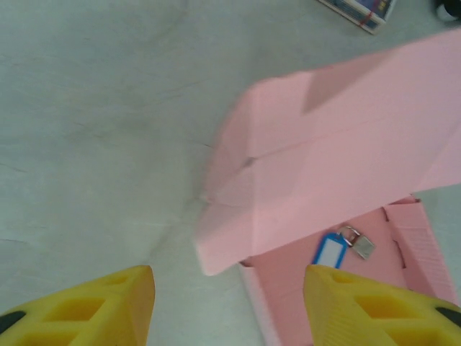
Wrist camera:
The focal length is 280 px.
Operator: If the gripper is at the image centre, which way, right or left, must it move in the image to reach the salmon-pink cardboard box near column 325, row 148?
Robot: right
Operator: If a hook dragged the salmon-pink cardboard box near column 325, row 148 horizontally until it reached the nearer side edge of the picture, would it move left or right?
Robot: right
